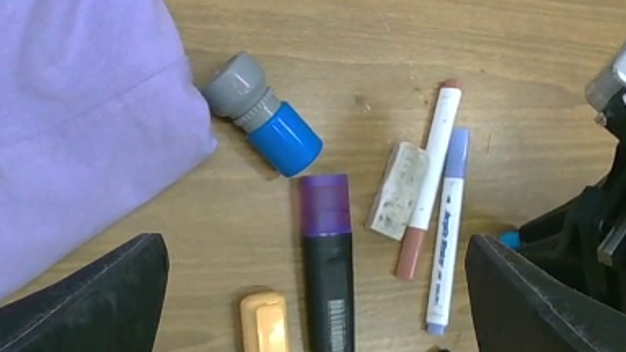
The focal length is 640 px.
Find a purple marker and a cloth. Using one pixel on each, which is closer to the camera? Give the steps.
Purple marker: at (325, 193), depth: about 33.9 cm
Cloth: at (8, 101), depth: about 26.6 cm
Compare the depths: 26.6 < 33.9
Closer to the camera: cloth
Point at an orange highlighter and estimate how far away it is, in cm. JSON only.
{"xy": [263, 310], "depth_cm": 32.1}
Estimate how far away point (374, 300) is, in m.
0.365
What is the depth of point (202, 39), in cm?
33.4
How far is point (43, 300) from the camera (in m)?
0.101
